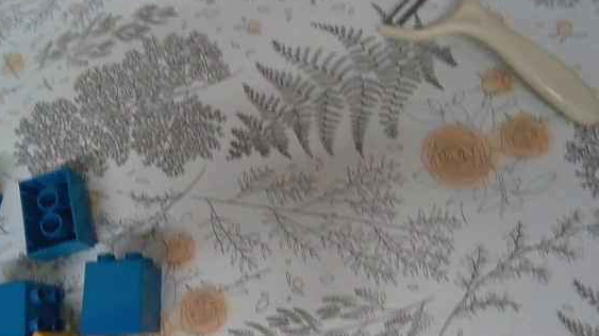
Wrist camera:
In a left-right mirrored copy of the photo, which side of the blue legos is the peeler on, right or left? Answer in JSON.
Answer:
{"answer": "left"}
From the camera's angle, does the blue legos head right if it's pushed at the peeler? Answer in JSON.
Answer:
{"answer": "yes"}
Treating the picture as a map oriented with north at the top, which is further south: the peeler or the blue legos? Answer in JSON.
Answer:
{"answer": "the blue legos"}
